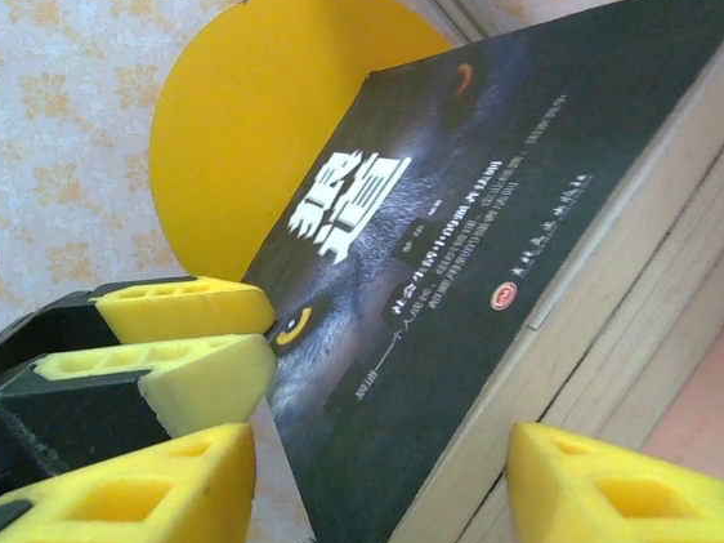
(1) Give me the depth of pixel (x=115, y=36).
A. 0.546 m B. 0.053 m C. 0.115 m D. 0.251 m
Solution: A
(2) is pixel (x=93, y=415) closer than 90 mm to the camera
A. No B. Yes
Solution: A
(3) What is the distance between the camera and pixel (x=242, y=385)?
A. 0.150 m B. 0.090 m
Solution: A
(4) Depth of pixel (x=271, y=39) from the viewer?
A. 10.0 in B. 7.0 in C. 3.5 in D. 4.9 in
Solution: A
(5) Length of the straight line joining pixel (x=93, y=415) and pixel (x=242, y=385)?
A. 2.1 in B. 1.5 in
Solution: B
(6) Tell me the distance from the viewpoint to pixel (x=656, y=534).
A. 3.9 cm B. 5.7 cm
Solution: B
